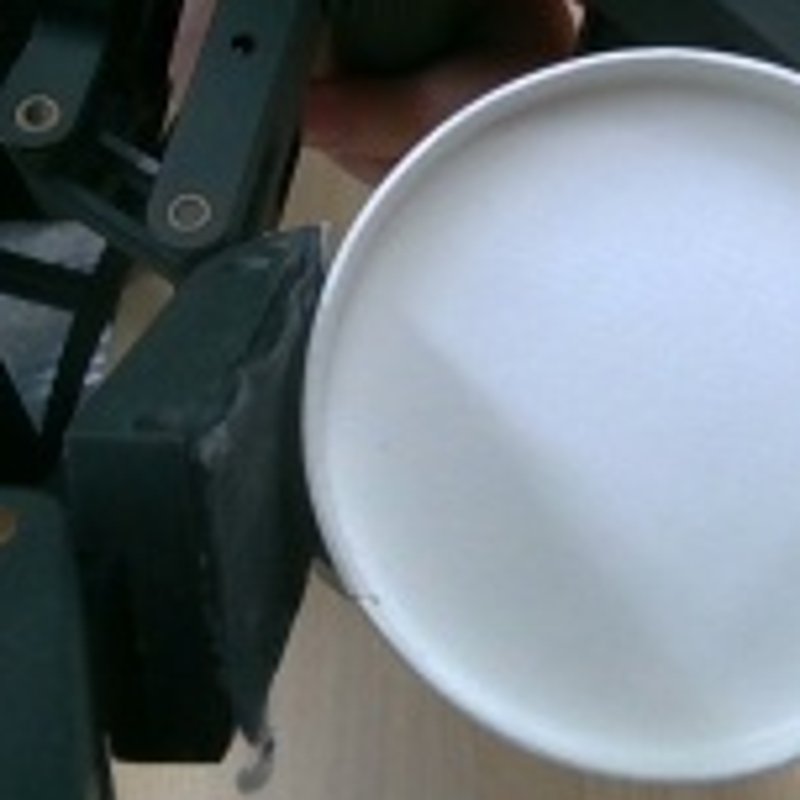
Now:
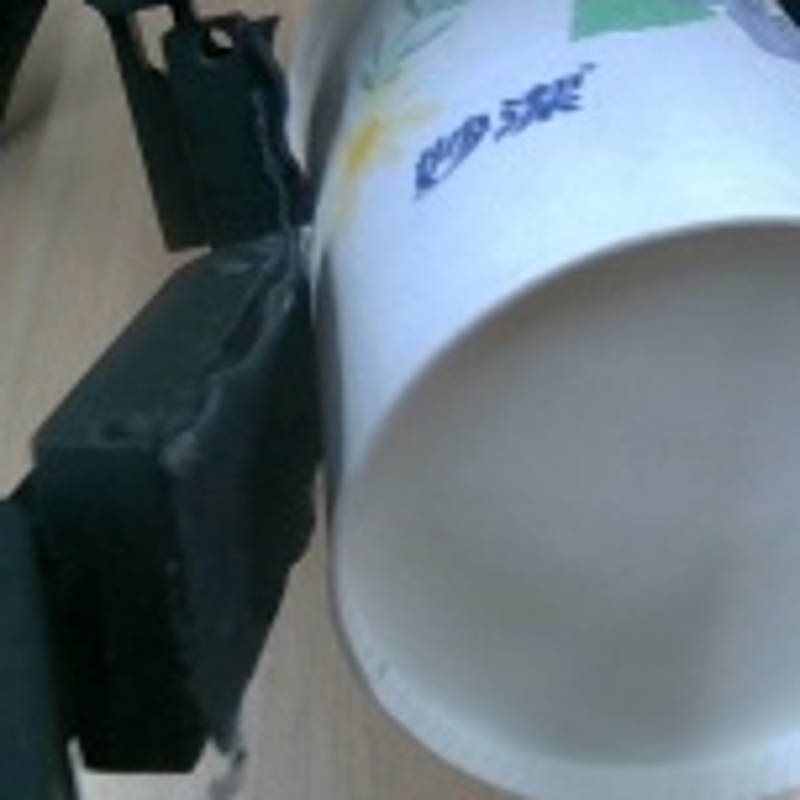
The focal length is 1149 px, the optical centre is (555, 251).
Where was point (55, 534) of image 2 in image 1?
on the gripper
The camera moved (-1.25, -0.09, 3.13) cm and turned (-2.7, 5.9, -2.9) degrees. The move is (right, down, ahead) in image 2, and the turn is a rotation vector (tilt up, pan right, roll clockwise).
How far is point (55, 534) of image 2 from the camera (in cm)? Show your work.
Same point in image 1: it moves with the camera, so can't triangulate
Depth by eye ≈ 6.6 cm
